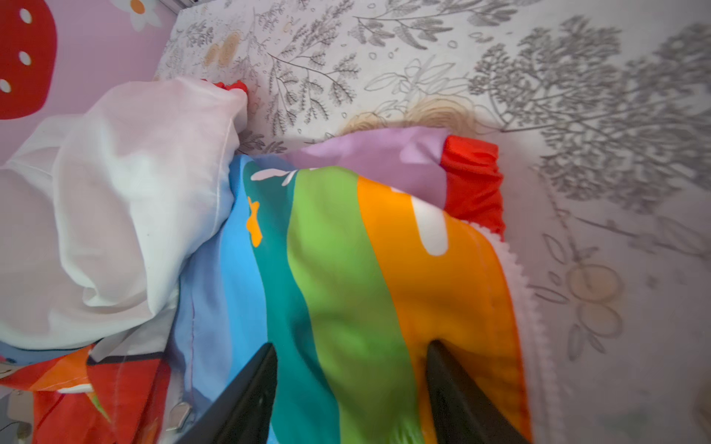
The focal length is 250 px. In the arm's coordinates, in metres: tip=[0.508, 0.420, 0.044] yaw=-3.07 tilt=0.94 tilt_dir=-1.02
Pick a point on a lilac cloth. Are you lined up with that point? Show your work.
Lilac cloth: pixel (411, 147)
Going straight down, the gripper lands at: (375, 350)
Offset right in the image ≈ 0.029 m
Offset up in the image ≈ 0.083 m
Image right, in the arm's axes = (cos(yaw), sin(yaw)) = (cos(-3.07), sin(-3.07)) = (-0.997, -0.072)
Image up, in the arm's axes = (-sin(yaw), cos(yaw)) = (0.072, -0.997)
Move = offset right * image right + offset up * image up = 0.029 * (-0.997, -0.072) + 0.083 * (0.072, -0.997) = (-0.023, -0.085) m
Target = tip + move = (0.508, 0.420) + (-0.023, -0.085) = (0.485, 0.335) m
Length of the move = sqrt((-0.023)^2 + (-0.085)^2) = 0.088 m
Lined up (within 0.02 m)? 0.088 >= 0.02, so no
